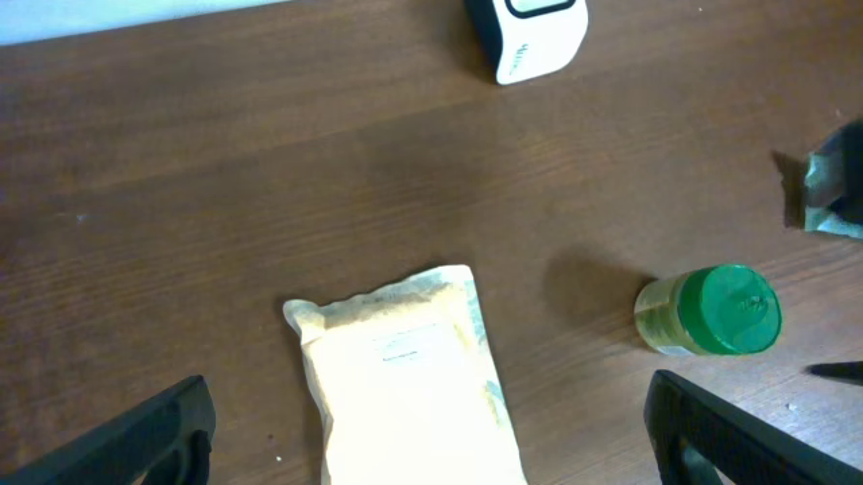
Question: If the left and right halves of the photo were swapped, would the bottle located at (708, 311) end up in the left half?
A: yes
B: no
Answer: A: yes

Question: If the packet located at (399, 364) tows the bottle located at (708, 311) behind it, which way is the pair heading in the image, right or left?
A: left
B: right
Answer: A: left

